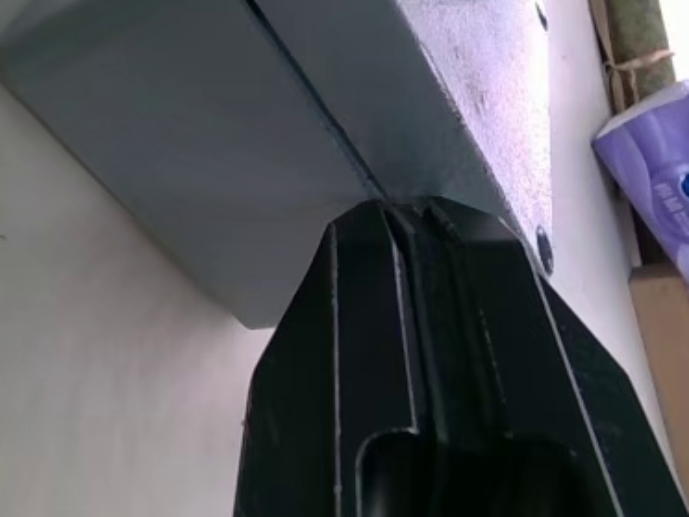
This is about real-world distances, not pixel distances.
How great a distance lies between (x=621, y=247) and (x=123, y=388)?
1.396ft

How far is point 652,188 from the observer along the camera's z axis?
1.454ft

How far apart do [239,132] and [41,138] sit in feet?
0.095

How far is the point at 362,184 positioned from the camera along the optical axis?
0.098 m

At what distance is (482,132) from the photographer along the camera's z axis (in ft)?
0.313

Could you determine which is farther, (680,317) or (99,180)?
(680,317)

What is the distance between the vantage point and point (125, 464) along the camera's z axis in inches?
4.10

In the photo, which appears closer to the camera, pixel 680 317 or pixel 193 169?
pixel 193 169

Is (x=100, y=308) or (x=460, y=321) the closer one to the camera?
(x=460, y=321)

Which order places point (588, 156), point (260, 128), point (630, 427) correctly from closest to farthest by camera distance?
point (630, 427) → point (260, 128) → point (588, 156)

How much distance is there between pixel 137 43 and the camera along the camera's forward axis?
0.084 m

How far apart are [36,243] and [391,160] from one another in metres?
0.049

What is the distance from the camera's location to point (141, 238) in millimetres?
111

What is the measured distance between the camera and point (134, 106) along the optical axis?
0.301 feet

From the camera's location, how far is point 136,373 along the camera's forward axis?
0.353 ft

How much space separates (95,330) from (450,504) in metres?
0.059

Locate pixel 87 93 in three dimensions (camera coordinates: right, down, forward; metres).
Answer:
(-0.033, -0.021, 0.091)

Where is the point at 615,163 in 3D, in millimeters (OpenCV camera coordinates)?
(164, -58, 447)

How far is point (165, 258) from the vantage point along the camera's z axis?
0.115 metres

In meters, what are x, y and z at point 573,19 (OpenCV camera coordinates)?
(0.150, -0.157, 0.473)

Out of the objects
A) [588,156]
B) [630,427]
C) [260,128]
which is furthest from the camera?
[588,156]

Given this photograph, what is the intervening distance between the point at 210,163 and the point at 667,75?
0.547 m
